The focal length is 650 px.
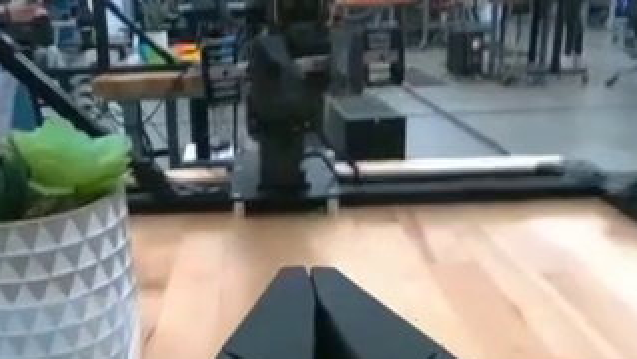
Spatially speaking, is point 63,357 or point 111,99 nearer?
point 63,357

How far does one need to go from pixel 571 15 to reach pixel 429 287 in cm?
546.5

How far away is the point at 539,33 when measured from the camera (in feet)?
18.254

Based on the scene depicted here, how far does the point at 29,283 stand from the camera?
0.373 meters

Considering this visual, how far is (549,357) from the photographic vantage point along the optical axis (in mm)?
468

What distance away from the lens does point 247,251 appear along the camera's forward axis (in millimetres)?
653

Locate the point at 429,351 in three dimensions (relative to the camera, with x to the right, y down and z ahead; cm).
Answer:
(1.3, 2.1, 7.9)

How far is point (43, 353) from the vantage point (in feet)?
1.266

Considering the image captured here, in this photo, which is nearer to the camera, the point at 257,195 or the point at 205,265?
the point at 205,265

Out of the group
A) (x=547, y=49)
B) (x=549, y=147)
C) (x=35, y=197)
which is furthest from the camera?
(x=547, y=49)

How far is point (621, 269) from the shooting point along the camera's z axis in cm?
61.1

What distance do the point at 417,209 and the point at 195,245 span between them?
267mm

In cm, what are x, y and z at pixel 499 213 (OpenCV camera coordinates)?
(20.0, 3.9, 75.4)

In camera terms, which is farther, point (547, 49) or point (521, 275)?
point (547, 49)

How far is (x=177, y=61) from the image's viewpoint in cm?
203.8

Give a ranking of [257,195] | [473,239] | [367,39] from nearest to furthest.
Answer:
[367,39] < [473,239] < [257,195]

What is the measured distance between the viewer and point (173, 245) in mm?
670

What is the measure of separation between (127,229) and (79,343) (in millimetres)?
84

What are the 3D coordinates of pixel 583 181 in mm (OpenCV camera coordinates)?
(313, 3, 815)

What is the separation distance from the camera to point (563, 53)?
218.69 inches

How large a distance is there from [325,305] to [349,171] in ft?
2.516

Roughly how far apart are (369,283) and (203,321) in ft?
0.513

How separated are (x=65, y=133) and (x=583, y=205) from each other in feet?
1.956
